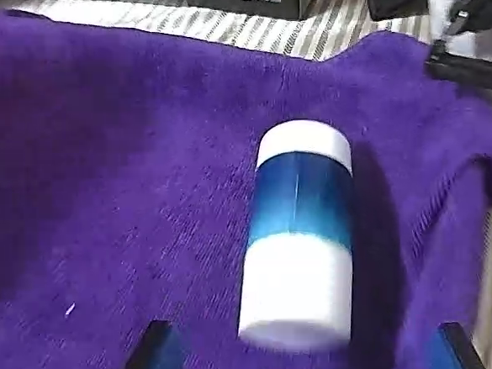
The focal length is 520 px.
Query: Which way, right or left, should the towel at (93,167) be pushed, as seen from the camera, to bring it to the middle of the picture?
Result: Right.
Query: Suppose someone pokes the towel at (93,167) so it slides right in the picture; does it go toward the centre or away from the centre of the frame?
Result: Toward the centre.
